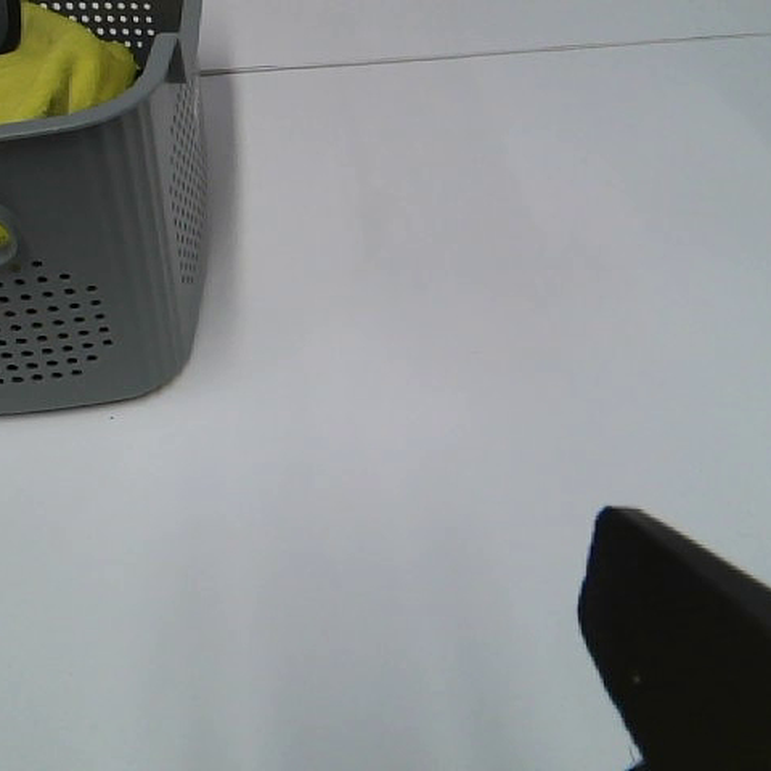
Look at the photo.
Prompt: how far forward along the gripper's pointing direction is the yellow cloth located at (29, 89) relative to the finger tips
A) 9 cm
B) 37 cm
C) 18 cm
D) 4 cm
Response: B

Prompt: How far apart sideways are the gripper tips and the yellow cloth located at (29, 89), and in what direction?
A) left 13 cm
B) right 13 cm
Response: A

